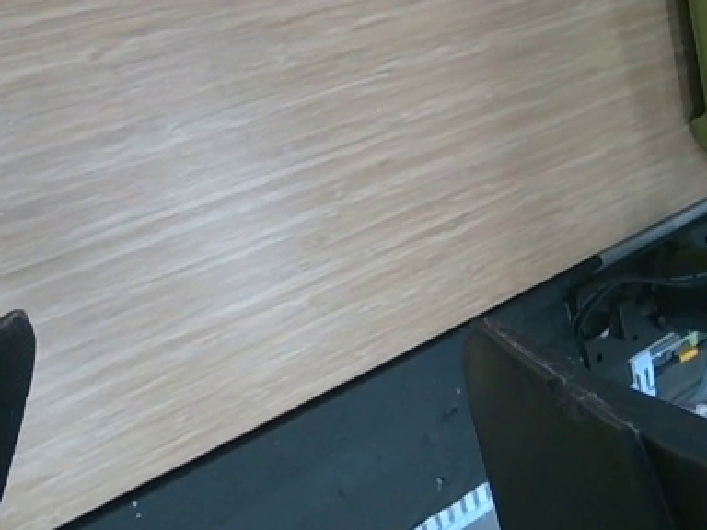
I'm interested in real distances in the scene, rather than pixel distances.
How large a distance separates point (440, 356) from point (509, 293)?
0.069 meters

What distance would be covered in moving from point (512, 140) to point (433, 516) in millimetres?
251

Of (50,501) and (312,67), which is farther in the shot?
(312,67)

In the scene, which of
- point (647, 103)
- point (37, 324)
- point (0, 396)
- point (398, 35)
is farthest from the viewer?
point (647, 103)

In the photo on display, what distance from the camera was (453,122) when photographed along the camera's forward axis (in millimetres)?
464

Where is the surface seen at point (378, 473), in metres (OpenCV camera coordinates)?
(0.014, 0.128, 0.452)

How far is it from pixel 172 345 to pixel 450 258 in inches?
7.49

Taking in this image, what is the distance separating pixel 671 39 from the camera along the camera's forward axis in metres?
0.573

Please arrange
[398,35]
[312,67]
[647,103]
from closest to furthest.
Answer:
[312,67]
[398,35]
[647,103]

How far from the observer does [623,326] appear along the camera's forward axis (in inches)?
21.55

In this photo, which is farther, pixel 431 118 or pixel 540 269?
pixel 540 269

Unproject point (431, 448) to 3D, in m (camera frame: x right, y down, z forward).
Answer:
(0.049, 0.117, 0.473)

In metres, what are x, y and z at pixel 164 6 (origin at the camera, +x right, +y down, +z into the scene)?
(-0.096, -0.132, 0.356)

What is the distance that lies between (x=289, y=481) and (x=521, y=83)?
0.974ft

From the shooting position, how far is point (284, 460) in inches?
16.34

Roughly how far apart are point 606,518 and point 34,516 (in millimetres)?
323

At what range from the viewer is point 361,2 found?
0.420 meters

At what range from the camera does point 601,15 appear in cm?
53.0

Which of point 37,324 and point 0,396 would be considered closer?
point 0,396

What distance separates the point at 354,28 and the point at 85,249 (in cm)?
20.0

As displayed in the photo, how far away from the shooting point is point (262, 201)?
1.299 ft

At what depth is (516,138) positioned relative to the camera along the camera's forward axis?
495 mm

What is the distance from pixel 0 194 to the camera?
321 millimetres
